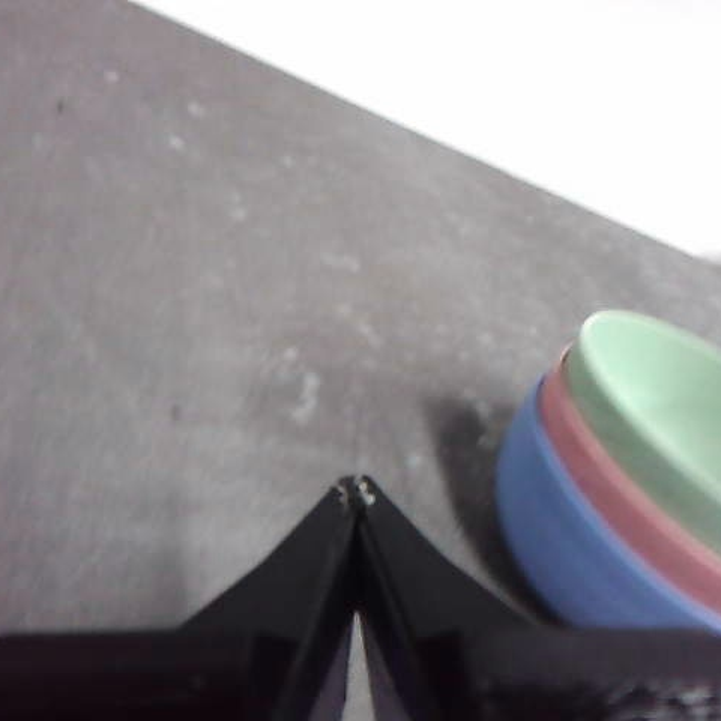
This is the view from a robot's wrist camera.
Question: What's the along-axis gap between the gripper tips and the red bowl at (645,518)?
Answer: 10.3 cm in the pointing direction.

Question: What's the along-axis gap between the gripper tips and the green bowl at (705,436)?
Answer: 21.7 cm in the pointing direction.

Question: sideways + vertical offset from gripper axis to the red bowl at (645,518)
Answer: The alignment correction needed for the red bowl at (645,518) in the gripper's frame is 10.8 cm right and 7.2 cm down.

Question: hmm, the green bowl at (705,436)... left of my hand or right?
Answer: Confirmed: right.

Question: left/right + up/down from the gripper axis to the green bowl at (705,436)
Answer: It's 18.8 cm right and 9.5 cm down in the gripper's frame.

